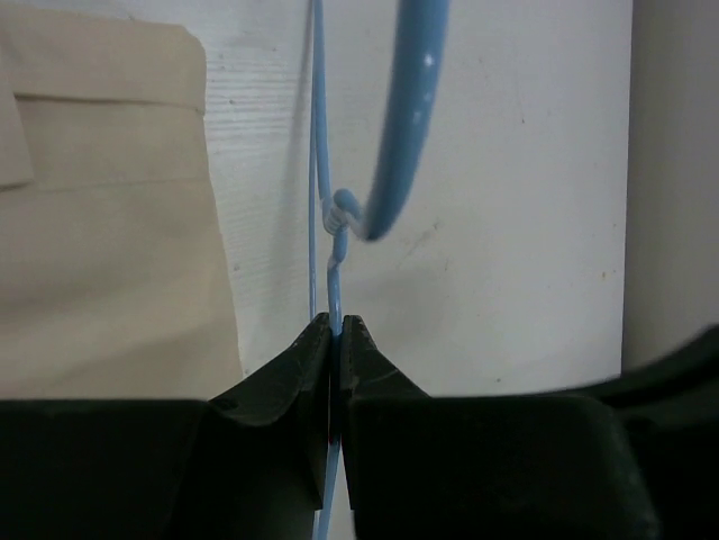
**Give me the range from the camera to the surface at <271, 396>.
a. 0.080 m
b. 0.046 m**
a.

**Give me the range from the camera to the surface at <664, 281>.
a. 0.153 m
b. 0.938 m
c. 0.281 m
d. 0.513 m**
d.

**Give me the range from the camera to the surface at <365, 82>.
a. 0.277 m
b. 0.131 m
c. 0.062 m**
a.

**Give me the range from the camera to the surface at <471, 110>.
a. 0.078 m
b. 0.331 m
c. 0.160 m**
b.

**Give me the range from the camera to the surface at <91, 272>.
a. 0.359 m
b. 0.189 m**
b.

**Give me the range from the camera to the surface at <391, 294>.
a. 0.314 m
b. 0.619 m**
a.

